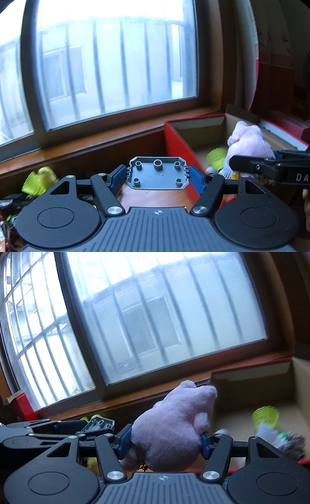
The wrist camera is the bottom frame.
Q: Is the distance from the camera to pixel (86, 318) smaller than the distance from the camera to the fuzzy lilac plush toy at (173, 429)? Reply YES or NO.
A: NO
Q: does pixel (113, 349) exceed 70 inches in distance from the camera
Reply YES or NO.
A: NO
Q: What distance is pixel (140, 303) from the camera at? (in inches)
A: 25.7 inches
